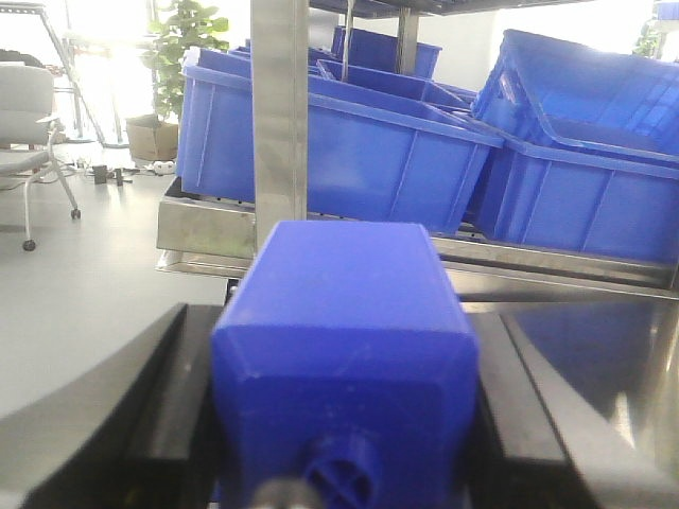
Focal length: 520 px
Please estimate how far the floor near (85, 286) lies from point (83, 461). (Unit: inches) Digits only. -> 90.6
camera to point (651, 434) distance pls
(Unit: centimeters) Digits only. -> 48.7
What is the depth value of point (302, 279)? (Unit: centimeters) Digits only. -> 9.7
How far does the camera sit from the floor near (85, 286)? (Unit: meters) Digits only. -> 2.149
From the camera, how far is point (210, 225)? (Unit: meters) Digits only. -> 0.691
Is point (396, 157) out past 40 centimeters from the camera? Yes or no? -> yes
